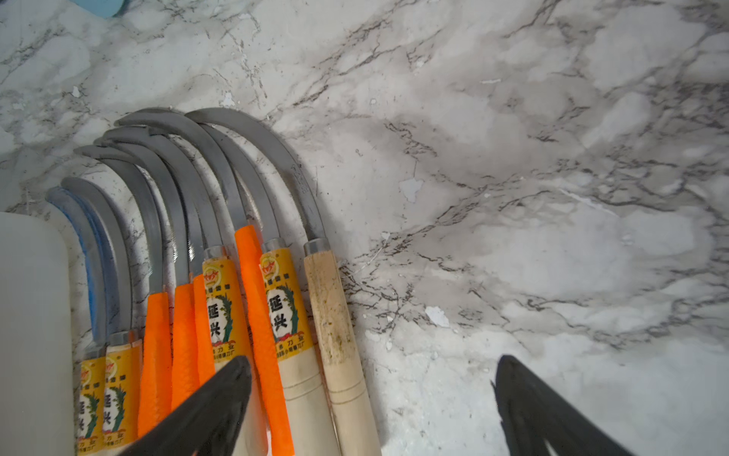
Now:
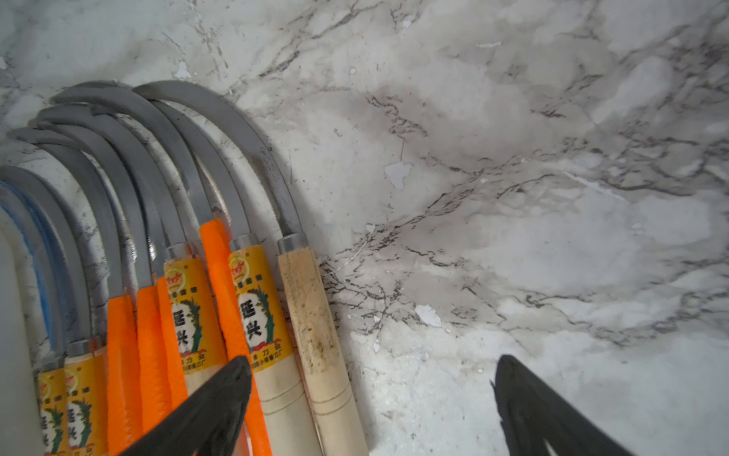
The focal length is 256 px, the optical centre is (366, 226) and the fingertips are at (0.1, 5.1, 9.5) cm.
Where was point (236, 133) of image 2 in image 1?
[271, 152]
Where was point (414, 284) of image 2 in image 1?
[425, 287]
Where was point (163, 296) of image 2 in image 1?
[200, 292]
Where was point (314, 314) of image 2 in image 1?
[334, 309]
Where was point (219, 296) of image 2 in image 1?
[249, 294]
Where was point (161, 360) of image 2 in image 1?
[192, 351]
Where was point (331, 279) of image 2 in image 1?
[349, 281]
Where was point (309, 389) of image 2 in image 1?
[327, 379]
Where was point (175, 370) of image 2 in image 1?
[206, 360]
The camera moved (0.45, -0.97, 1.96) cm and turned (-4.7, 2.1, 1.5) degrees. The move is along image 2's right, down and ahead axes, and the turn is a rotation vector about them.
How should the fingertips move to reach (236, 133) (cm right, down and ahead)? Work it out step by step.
In image 1: (271, 152)
Lens distortion: small
Without the rotation = (271, 152) rotated by (4.7, -2.1, -1.5) degrees = (255, 130)
Shift in x = 255 − 236 = 19 px
Pixels from centre = 255 − 366 = -111 px
Depth = (focal length × move right − pixels from centre × move ahead) / shift = (256 × 0.45 − (-111) × 1.96) / 19 = (115.2 − (-217.56)) / 19 = 332.76 / 19 = 17.5 cm
Right of the camera ≈ -8.9 cm
Down from the camera ≈ -5.9 cm
Offset = (right, down, depth) − fingertips = (-8.9, -5.9, 17.5) − (0.1, 5.1, 9.5) = (-9.0, -11.0, 8.0) cm
Would closing now pinch that exact spot? no
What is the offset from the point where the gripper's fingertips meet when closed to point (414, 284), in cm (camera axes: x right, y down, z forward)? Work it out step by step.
In image 1: (425, 287)
Lens distortion: small
Without the rotation = (425, 287) rotated by (4.7, -2.1, -1.5) degrees = (416, 263)
Shift in y = 263 − 284 = -21 px
Pixels from centre = 263 − 226 = 37 px
Depth = (focal length × move down − pixels from centre × move ahead) / shift = (256 × (-0.97) − 37 × 1.96) / (-21) = (-248.32 − 72.52) / (-21) = -320.84 / (-21) = 15.3 cm
Right of the camera ≈ 2.9 cm
Down from the camera ≈ 3.2 cm
Offset = (right, down, depth) − fingertips = (2.9, 3.2, 15.3) − (0.1, 5.1, 9.5) = (2.8, -1.9, 5.8) cm
Would closing now pinch that exact spot? no
